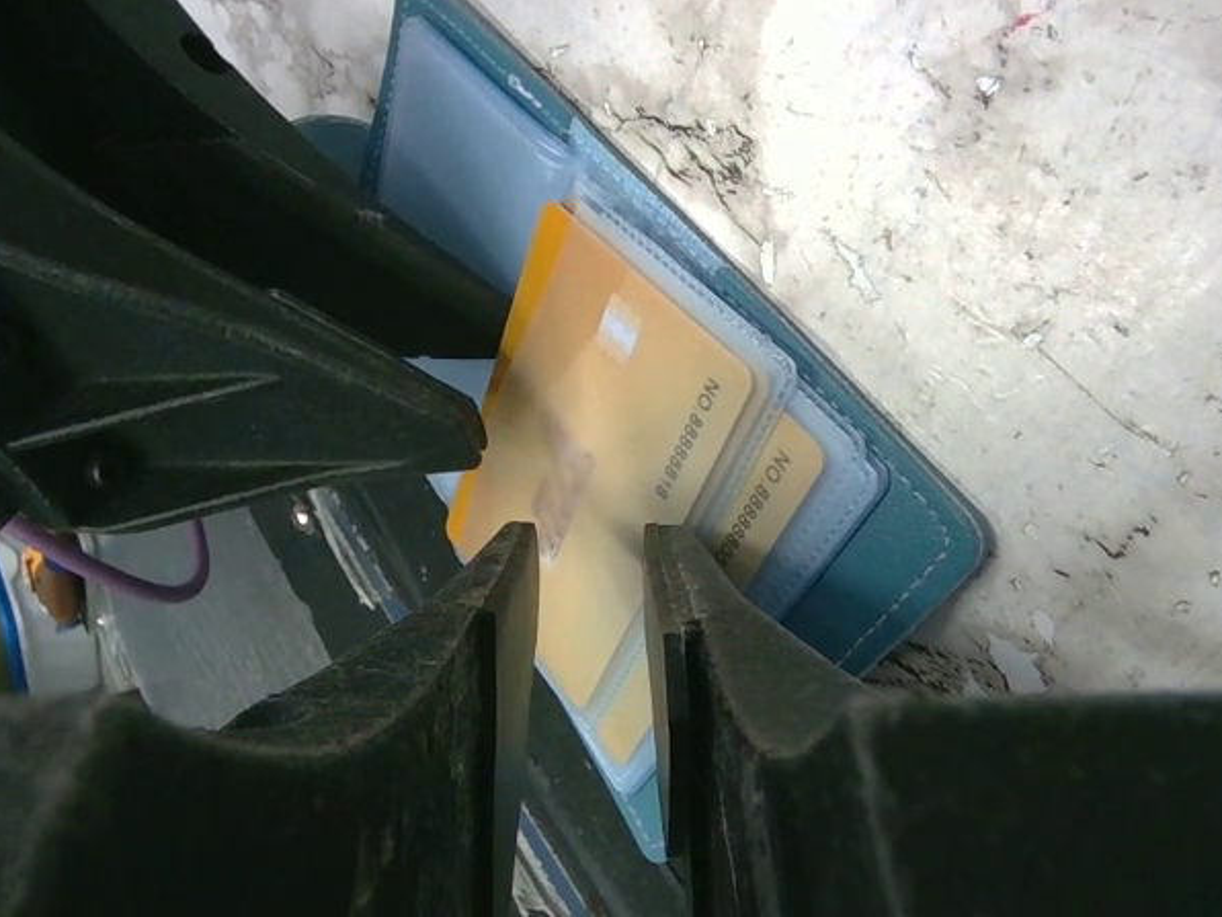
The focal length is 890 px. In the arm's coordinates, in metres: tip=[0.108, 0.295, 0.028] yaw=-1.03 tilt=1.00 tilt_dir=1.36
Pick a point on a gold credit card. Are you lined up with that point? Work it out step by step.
Gold credit card: pixel (620, 388)
Where the gripper would land, going straight down: (640, 525)
Offset right in the image ≈ -0.005 m
Offset up in the image ≈ 0.024 m
Image right, in the arm's axes = (cos(yaw), sin(yaw)) = (cos(-1.03), sin(-1.03)) = (0.515, -0.857)
Image up, in the arm's axes = (-sin(yaw), cos(yaw)) = (0.857, 0.515)
Move = offset right * image right + offset up * image up = -0.005 * (0.515, -0.857) + 0.024 * (0.857, 0.515) = (0.018, 0.017) m
New position = tip + move = (0.108, 0.295) + (0.018, 0.017) = (0.126, 0.312) m
Distance to move = sqrt(0.018^2 + 0.017^2) = 0.025 m
Lined up (within 0.02 m)? 0.025 >= 0.02, so no
